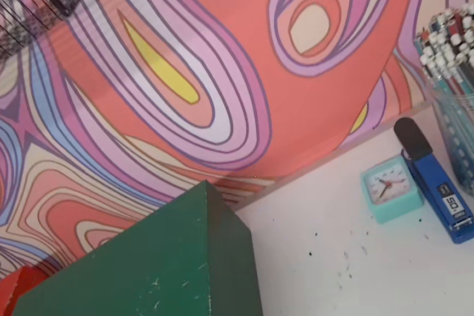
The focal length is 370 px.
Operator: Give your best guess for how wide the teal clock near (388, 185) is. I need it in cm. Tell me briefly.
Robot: That'd be about 6.3 centimetres.
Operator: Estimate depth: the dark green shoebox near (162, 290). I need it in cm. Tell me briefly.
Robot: About 40.2 centimetres.
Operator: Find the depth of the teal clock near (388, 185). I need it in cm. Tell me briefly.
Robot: It's about 46.2 centimetres away.
